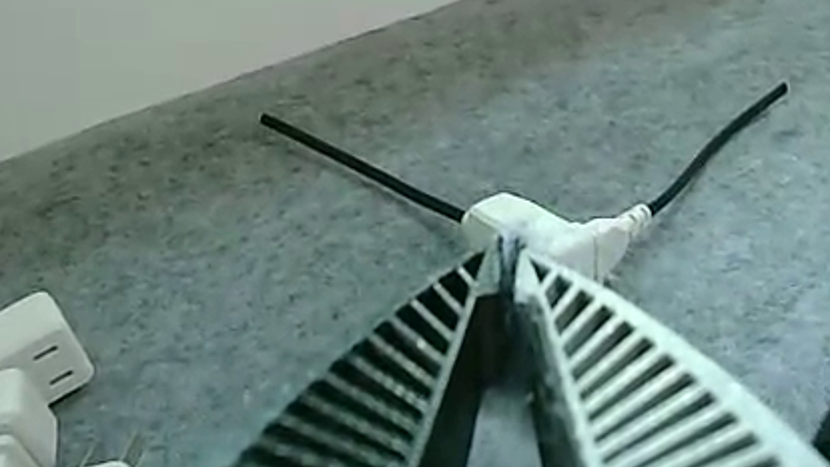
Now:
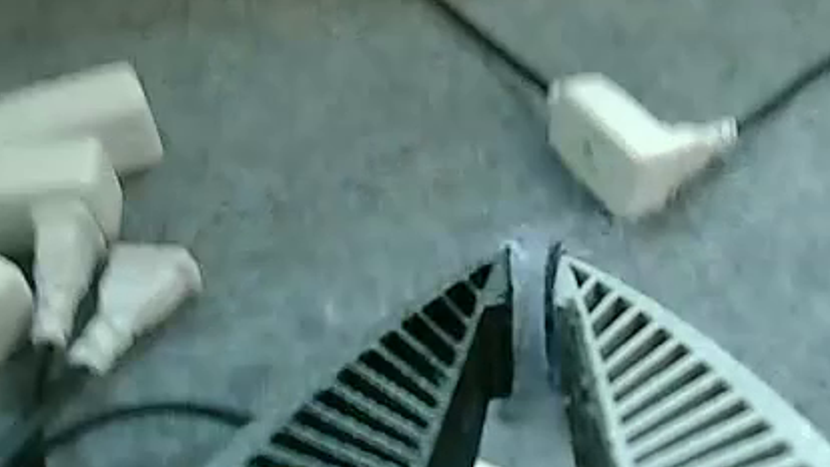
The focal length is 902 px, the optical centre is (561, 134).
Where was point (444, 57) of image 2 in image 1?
[362, 211]
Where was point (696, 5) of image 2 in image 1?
[598, 104]
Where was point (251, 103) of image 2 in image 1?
[177, 302]
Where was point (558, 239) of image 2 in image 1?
hidden
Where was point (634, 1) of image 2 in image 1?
[538, 115]
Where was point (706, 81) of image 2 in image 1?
[619, 172]
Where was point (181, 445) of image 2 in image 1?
out of view
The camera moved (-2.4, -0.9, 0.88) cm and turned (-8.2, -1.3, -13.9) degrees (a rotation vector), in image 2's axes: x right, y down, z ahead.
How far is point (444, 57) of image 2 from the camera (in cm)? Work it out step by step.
Same point in image 1: (362, 211)
Lens distortion: small
With the camera's turn undone = (362, 211) rotated by (8.2, 1.3, 13.9) degrees = (386, 35)
Disparity in x = 386 - 444 = -58 px
Pixels from centre = 386 - 561 = -175 px
Depth = (focal length * move right - pixels from centre * move ahead) / disparity = (902 * (-2.4) - (-175) * 0.88) / (-58) = (-2164.8 - (-154)) / (-58) = -2010.8 / (-58) = 34.7 cm
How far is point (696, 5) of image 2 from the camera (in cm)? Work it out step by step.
Same point in image 1: (598, 104)
Lens distortion: small
With the camera's turn undone = (598, 104) rotated by (8.2, 1.3, 13.9) degrees = (641, -13)
Disparity in x = 641 - 696 = -55 px
Pixels from centre = 641 - 561 = 80 px
Depth = (focal length * move right - pixels from centre * move ahead) / disparity = (902 * (-2.4) - 80 * 0.88) / (-55) = (-2164.8 - 70.4) / (-55) = -2235.2 / (-55) = 40.6 cm
